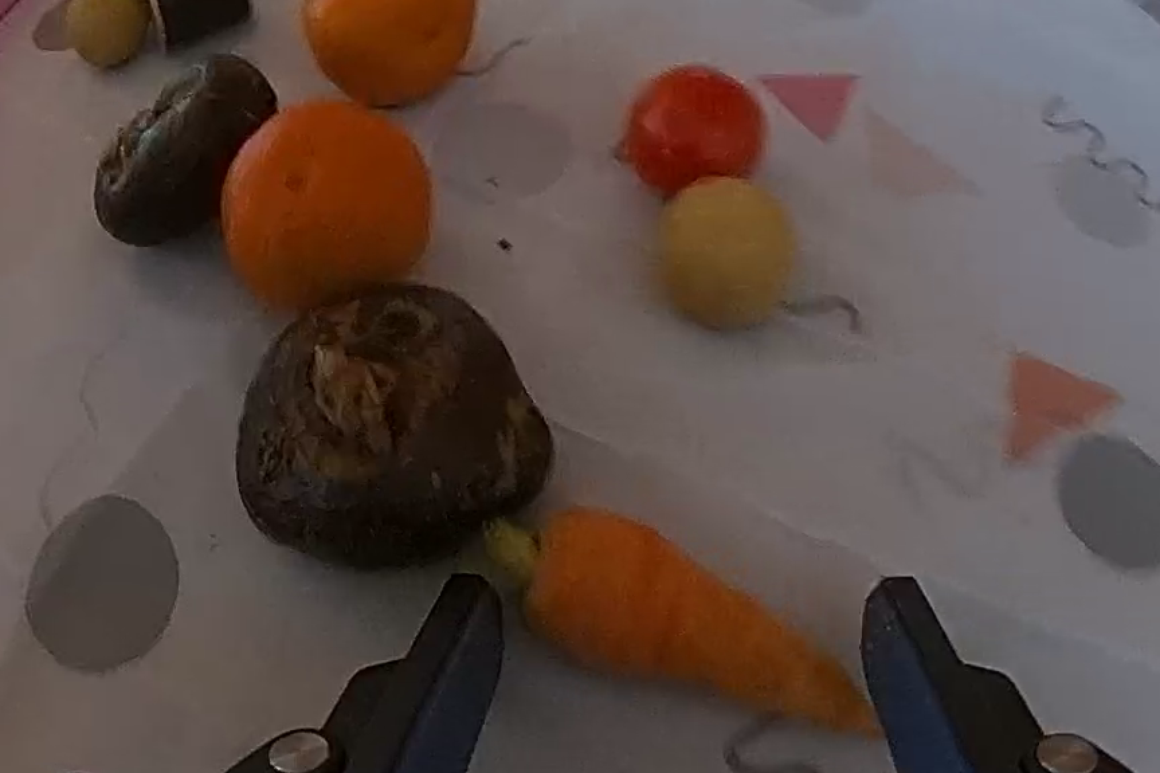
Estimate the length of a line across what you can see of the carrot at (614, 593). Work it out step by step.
Physical span ≈ 5.2 cm
Edge pixels: (506, 520), (796, 717)
Span in the image = √((796 - 506)² + (717 - 520)²) = 351 px
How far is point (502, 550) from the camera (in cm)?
11.5
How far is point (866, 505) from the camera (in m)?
0.137
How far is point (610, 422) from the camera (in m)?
0.140
